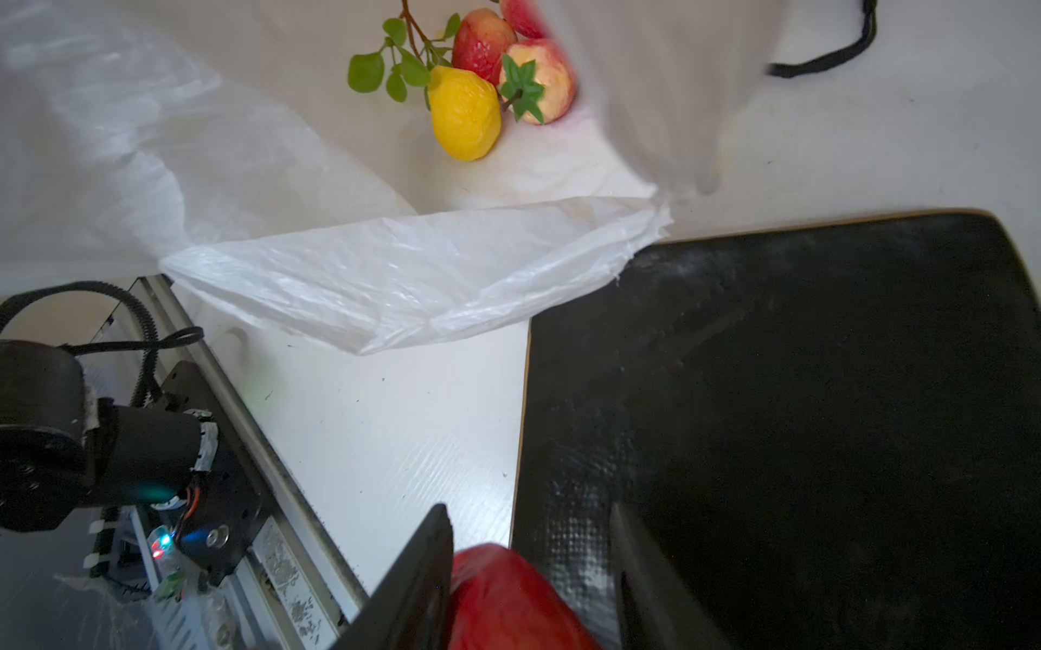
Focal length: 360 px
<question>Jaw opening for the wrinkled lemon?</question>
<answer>~5.0 cm.</answer>
